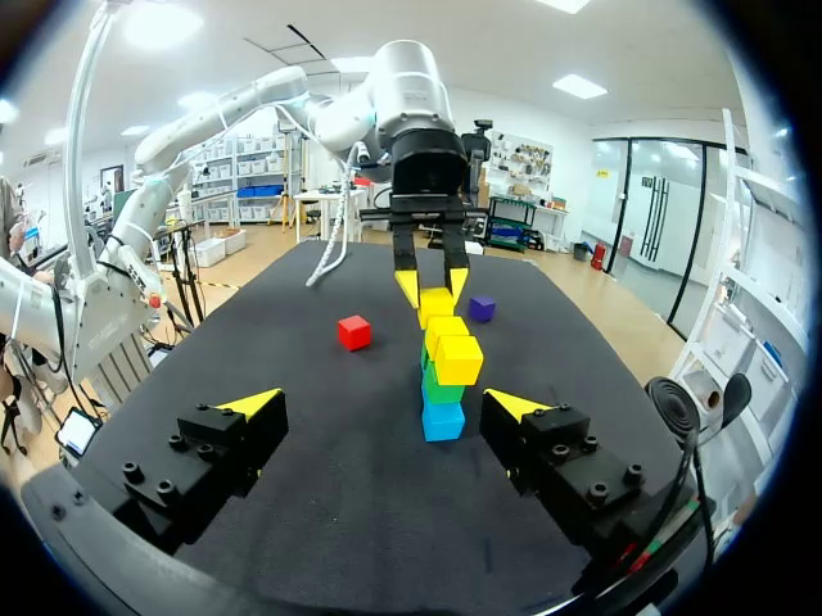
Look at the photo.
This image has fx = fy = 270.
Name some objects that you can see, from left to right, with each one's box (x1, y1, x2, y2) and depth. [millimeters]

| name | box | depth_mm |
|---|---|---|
| white storage bin | [195, 237, 226, 267] | 2464 |
| white storage bin | [225, 230, 247, 255] | 2918 |
| red cube | [338, 316, 371, 352] | 323 |
| green cube | [423, 361, 465, 404] | 216 |
| blue cube | [423, 386, 465, 443] | 208 |
| purple cube | [469, 296, 496, 322] | 405 |
| glass door | [582, 140, 628, 264] | 3215 |
| red fire extinguisher | [591, 241, 606, 271] | 3550 |

